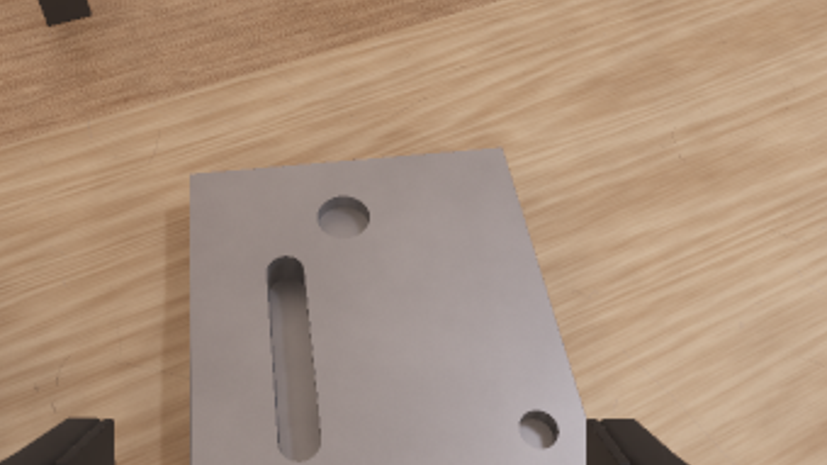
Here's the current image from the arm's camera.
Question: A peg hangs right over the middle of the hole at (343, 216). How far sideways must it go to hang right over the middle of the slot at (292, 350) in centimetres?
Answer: 7 centimeters.

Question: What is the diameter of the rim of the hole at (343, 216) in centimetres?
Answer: 2 centimeters.

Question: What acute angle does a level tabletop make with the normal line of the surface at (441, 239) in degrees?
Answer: 90°.

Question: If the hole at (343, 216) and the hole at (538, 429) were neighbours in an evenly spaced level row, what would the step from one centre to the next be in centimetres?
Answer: 12 centimeters.

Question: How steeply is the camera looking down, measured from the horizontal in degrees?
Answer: 55°.

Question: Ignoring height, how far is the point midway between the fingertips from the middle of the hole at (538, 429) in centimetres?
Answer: 8 centimeters.

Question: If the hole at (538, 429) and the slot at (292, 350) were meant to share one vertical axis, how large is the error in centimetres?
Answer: 10 centimeters.

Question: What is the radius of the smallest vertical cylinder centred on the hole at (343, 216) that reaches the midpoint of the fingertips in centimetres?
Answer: 14 centimeters.

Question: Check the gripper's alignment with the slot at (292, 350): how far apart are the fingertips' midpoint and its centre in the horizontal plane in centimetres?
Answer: 8 centimeters.

